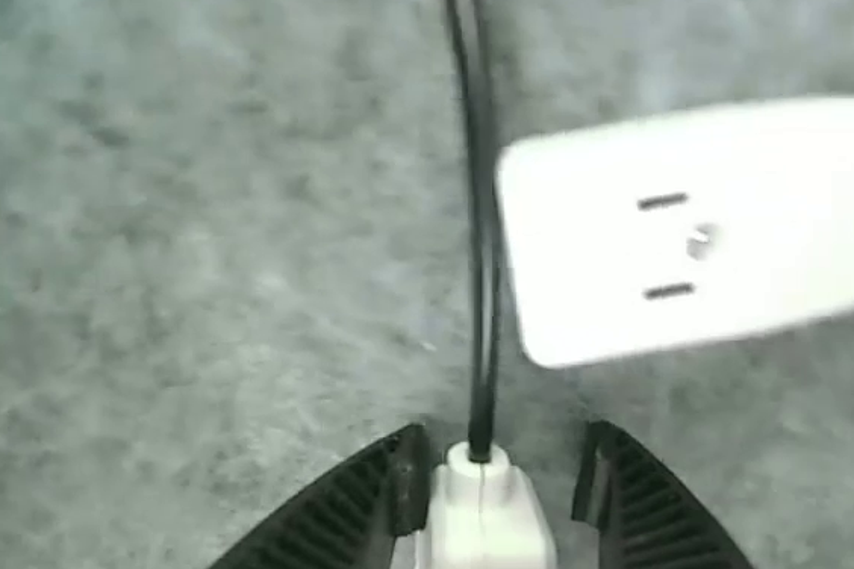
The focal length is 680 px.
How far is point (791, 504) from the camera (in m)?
0.155
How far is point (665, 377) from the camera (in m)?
0.144
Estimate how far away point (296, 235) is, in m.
0.130
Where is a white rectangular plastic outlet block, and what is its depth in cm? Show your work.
Location: (718, 223)
Edge pixels: (710, 108), (747, 335)
Apparent size = sqrt((747 - 710)^2 + (335 - 108)^2) = 230 px
Actual size ≈ 4.4 cm
Depth = focal length * actual size / apparent size = 680 * 4.4 / 230 = 13.0 cm
